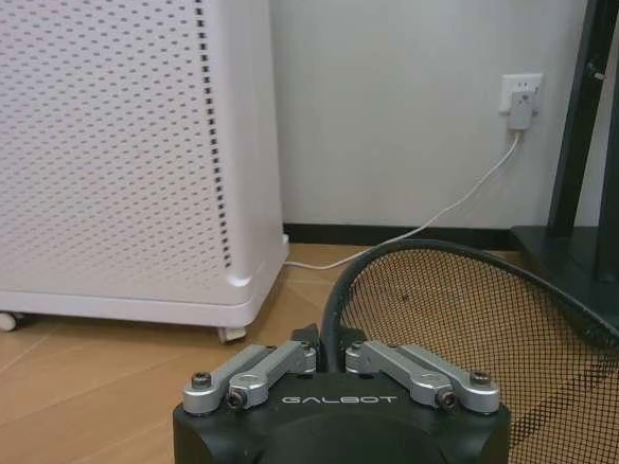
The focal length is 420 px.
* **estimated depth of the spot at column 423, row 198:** 109.7 cm
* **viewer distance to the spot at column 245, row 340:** 75.9 cm
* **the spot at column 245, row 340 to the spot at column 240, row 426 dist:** 65.8 cm
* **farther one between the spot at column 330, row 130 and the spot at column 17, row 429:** the spot at column 330, row 130
